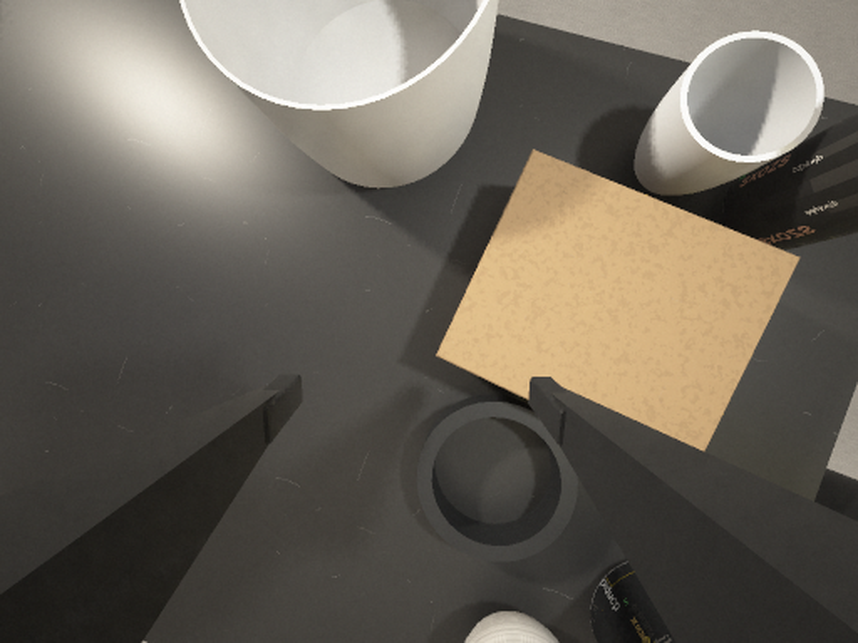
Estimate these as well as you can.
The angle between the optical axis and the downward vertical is 6°.
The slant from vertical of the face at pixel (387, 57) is 90°.
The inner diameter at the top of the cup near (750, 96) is 5 cm.
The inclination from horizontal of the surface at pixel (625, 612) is 90°.
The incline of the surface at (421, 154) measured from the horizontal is 85°.
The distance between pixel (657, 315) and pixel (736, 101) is 13 cm.
